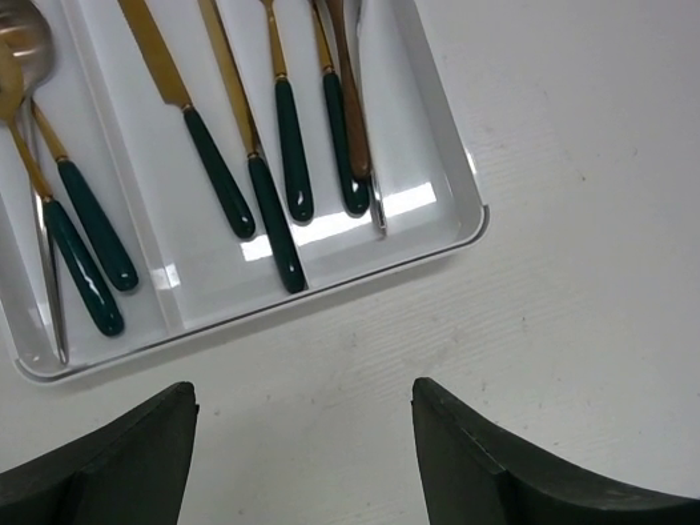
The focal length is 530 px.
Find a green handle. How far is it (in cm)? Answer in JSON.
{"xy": [89, 283], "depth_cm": 30.1}
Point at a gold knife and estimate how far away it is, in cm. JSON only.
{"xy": [164, 72], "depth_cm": 30.7}
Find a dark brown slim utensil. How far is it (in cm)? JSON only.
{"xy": [355, 127], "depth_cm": 29.9}
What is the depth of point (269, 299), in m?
0.315
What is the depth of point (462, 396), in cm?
32.6
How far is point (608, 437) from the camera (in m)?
0.329
